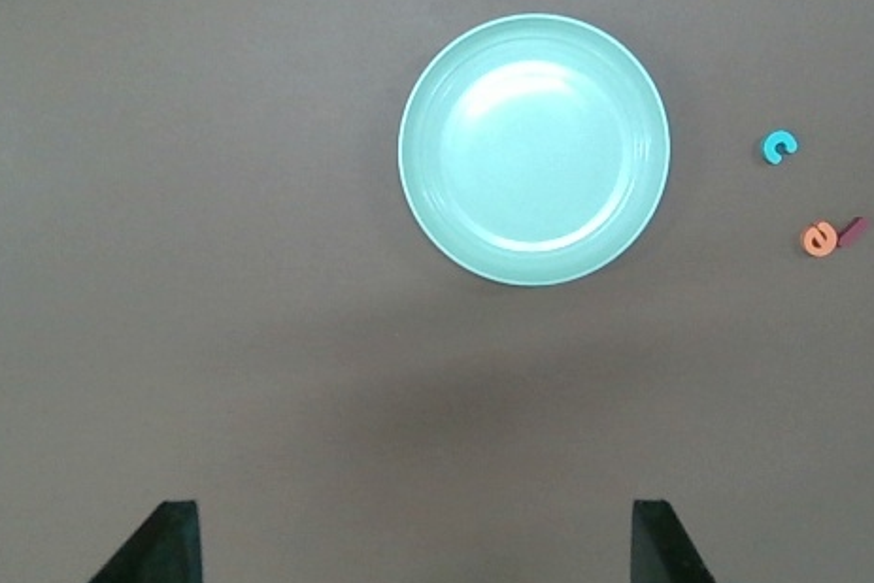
In the direction the fingers point, how far is the green plate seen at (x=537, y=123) ahead of the jaws, in millimeters? Answer: Something like 391 millimetres.
vertical distance from gripper axis to the green plate (gripper frame), in millimeters? Answer: Jog 115 millimetres up.
How far apart sideways are the gripper tips and the green plate, and in what direction, in millimeters? Answer: For the green plate: 63 millimetres right.
